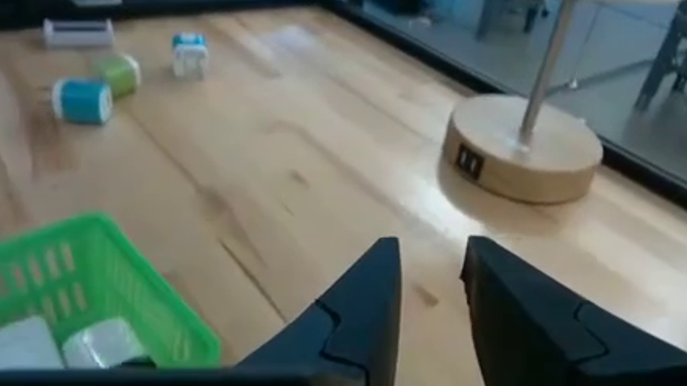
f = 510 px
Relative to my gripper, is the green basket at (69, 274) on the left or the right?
Left, I think.
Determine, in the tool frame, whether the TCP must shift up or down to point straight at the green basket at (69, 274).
It's down.
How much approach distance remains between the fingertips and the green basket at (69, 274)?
Around 0.120 m forward.
